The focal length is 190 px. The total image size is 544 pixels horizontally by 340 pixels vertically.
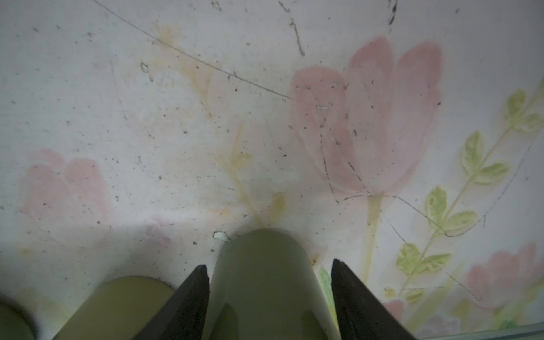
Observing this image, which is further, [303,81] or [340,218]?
[340,218]

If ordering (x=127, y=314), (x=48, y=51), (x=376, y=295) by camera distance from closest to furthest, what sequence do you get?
(x=48, y=51), (x=127, y=314), (x=376, y=295)

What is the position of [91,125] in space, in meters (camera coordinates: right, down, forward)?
(-0.106, -0.022, 0.113)

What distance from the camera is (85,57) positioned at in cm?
10.4

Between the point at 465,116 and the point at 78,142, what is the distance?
258 mm

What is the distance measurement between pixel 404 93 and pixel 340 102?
0.145 feet

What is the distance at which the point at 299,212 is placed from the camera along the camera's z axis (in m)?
0.144

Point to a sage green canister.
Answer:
(259, 294)

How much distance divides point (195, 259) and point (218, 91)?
11.7 cm

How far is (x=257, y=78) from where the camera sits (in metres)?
0.115

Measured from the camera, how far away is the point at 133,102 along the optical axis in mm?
112

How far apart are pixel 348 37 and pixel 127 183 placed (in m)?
0.164

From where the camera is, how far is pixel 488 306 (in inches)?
7.81

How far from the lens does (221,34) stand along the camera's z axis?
107 millimetres

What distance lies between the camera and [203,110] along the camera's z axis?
0.117 m

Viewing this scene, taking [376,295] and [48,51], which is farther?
[376,295]

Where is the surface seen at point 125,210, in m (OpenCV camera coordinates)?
(-0.099, 0.029, 0.130)

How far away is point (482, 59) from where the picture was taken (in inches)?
4.94
